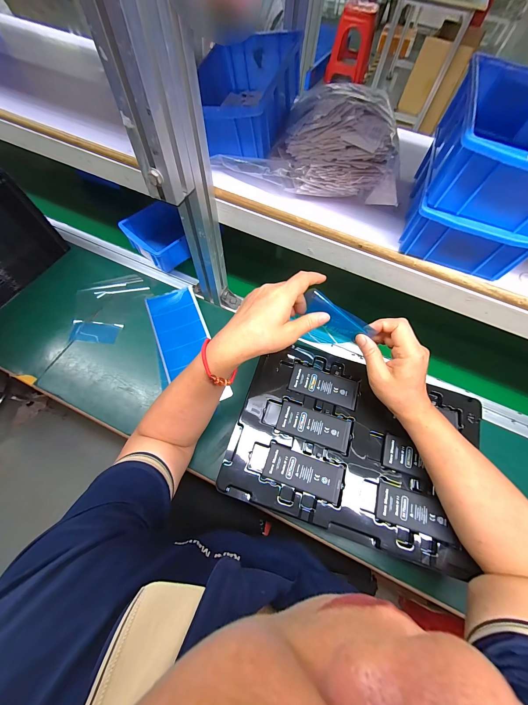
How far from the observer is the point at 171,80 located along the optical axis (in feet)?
0.791

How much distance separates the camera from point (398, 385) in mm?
306

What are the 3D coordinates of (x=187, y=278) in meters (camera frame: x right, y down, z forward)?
(-0.180, -0.175, 0.613)

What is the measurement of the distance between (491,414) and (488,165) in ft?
1.476

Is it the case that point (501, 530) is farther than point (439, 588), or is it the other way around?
point (439, 588)

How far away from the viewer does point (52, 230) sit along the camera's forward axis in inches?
21.89

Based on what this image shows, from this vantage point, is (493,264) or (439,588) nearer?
(493,264)

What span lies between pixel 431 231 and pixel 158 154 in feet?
0.999

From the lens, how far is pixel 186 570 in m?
0.235

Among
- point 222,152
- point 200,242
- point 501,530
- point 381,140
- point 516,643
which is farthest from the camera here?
point 200,242

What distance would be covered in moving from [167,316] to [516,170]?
1.723 feet

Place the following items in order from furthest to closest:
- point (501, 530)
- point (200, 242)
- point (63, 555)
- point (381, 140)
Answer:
point (200, 242), point (381, 140), point (501, 530), point (63, 555)

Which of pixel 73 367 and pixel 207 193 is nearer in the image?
pixel 207 193

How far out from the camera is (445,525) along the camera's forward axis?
322 mm

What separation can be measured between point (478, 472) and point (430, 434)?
2.39 inches

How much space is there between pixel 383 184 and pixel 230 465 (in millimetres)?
420

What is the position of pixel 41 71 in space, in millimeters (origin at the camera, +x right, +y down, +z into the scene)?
(-511, -644, 599)

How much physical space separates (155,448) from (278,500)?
0.568ft

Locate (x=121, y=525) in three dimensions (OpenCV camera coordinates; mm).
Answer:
(-128, 155, 234)

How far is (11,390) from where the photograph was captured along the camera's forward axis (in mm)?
1071

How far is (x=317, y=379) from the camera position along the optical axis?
15.58 inches

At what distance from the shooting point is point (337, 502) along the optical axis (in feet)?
1.079

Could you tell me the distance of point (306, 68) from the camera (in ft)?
1.570
